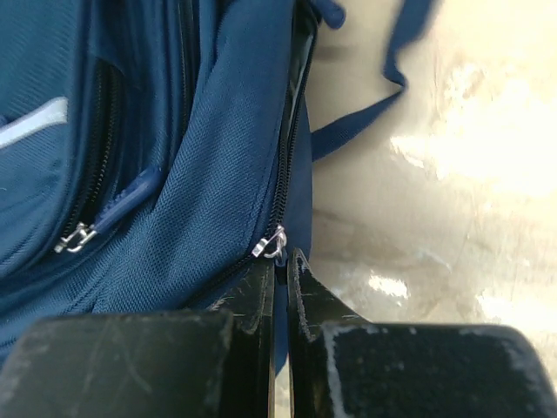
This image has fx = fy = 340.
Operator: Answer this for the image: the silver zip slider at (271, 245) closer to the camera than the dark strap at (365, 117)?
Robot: yep
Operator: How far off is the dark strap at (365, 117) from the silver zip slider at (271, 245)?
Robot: roughly 14.4 centimeters
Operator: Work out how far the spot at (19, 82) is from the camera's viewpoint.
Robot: roughly 15.1 centimeters
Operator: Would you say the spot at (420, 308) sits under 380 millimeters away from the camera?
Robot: yep
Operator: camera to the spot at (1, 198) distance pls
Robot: roughly 15.1 centimeters
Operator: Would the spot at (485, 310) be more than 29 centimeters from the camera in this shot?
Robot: nope
